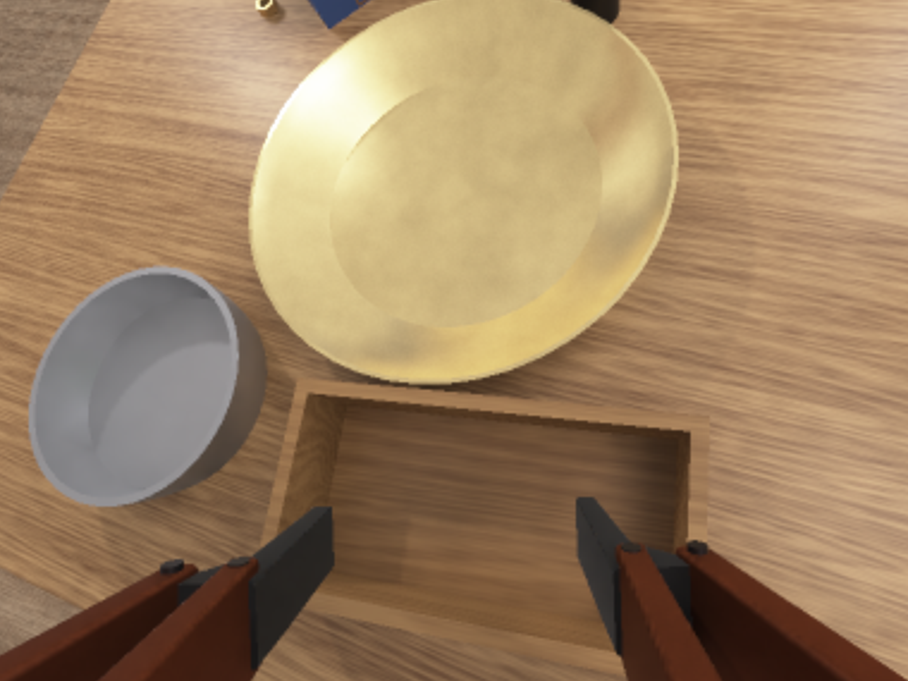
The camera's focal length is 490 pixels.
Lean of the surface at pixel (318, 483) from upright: 1°
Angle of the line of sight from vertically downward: 23°
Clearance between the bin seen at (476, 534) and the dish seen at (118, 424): 4.1 cm
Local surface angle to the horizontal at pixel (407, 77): 34°
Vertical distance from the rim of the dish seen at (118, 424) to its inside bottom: 2.5 cm
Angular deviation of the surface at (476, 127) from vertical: 90°
